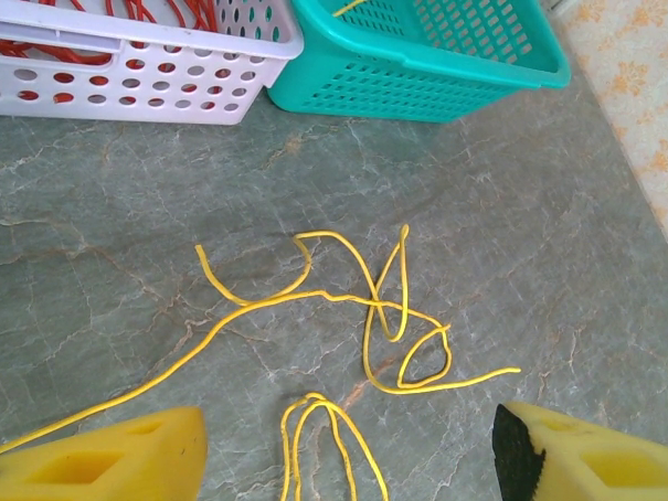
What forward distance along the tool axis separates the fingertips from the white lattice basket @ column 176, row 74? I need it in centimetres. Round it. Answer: About 17 cm
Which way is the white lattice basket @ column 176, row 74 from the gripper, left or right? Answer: Left
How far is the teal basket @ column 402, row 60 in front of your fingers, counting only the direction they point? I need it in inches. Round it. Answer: About 8 in
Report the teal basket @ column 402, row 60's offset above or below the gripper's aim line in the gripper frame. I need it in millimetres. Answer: Up by 70 mm
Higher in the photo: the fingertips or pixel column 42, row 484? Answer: The fingertips
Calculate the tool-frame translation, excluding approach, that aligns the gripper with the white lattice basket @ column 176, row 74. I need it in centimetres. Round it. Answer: Left by 9 cm / up by 6 cm
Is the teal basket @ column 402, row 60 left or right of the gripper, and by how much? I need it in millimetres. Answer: Right by 30 mm
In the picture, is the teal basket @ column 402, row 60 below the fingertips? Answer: No
